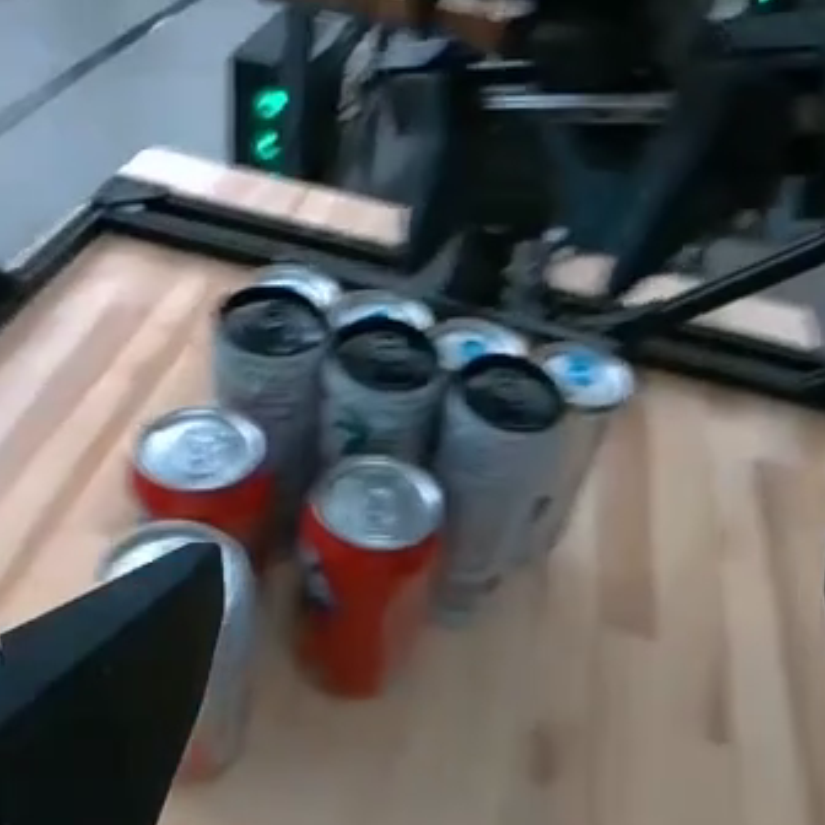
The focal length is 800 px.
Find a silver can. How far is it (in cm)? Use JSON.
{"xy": [381, 369], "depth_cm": 37.3}
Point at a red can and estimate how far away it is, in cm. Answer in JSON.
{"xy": [374, 504], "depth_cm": 35.4}
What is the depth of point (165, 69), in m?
3.307
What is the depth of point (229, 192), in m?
0.855
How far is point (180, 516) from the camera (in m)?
0.347
